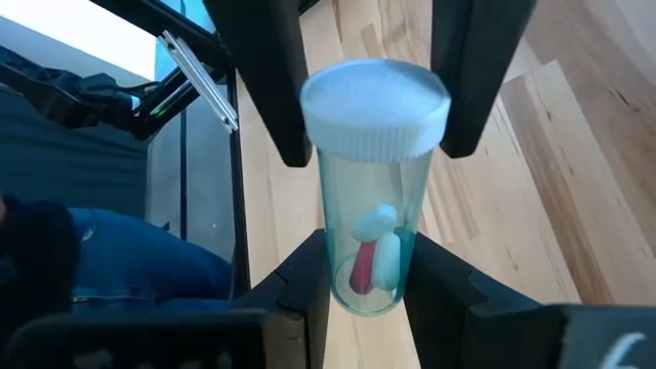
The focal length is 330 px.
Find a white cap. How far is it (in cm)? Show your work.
Position in the image: (374, 100)
Endpoints: (302, 105), (447, 115)
Span in the image = sqrt((447 - 302)^2 + (115 - 105)^2) = 145 px
Actual span: about 2.7 cm
Depth = focal length * actual span / span in the image = 330 * 2.7 / 145 = 6.1 cm
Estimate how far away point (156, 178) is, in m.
2.280
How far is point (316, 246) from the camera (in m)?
0.090
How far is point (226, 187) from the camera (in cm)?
178.5
